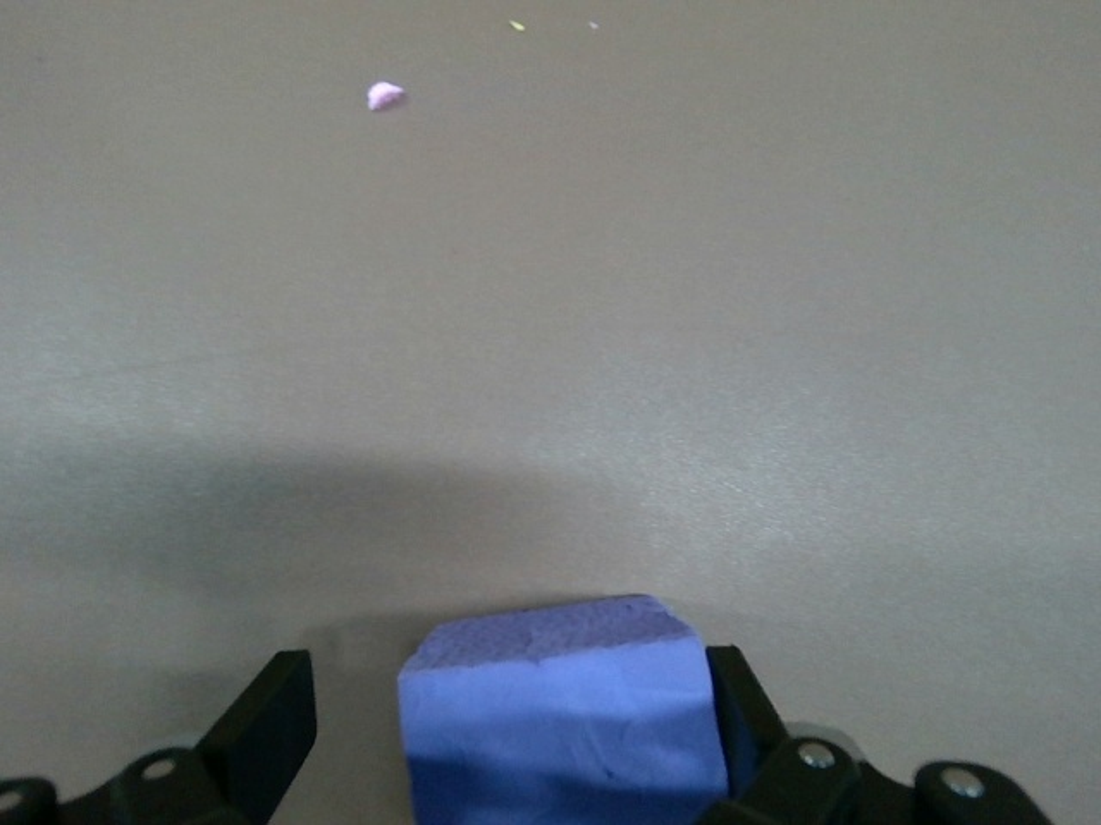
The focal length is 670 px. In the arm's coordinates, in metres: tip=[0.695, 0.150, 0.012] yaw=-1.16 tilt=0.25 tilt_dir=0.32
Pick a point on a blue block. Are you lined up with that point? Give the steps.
Blue block: at (568, 714)
Spot straight below the gripper: (510, 657)
Offset right in the picture ≈ 0.012 m
Offset up in the picture ≈ 0.000 m
Picture right, in the arm's axes = (cos(yaw), sin(yaw)) = (cos(-1.16), sin(-1.16)) = (0.399, -0.917)
Picture up, in the arm's axes = (-sin(yaw), cos(yaw)) = (0.917, 0.399)
Move = offset right × picture right + offset up × picture up = 0.012 × (0.399, -0.917) + 0.000 × (0.917, 0.399) = (0.005, -0.011) m
Target = tip + move = (0.695, 0.150) + (0.005, -0.011) = (0.700, 0.139) m
Distance to move = √(0.005² + (-0.011)²) = 0.012 m
Lined up (within 0.02 m)? 0.012 < 0.02, so yes
